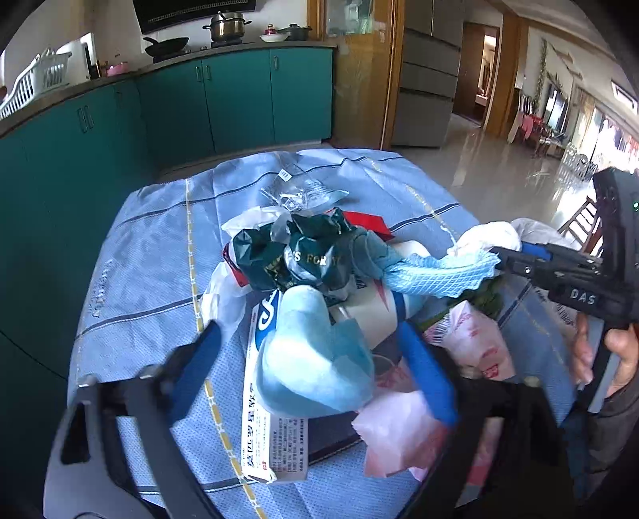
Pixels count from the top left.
Q: camera to the spot at pixel <367, 416> distance pls
Answer in m. Answer in a sentence.
A: The estimated depth of the spot at pixel <367, 416> from the camera is 0.088 meters.
Q: What distance is the light blue face mask seen at <316, 367> from the camera at? Answer in m. Answer in a sentence.
A: The light blue face mask seen at <316, 367> appears at a camera distance of 0.080 meters.
Q: How far does the dark green crumpled bag seen at <296, 256> lie from the point of view of this shot? Answer in m. Answer in a sentence.
A: Seen from the camera, the dark green crumpled bag seen at <296, 256> lies at a depth of 0.130 meters.
Q: depth of the medicine box seen at <272, 439>
Answer in m. Answer in a sentence.
A: The distance from the camera to the medicine box seen at <272, 439> is 0.103 meters.
Q: Quick one: depth of the blue checked tablecloth seen at <152, 256>? Answer in m. Answer in a sentence.
A: The blue checked tablecloth seen at <152, 256> is at a depth of 0.252 meters.
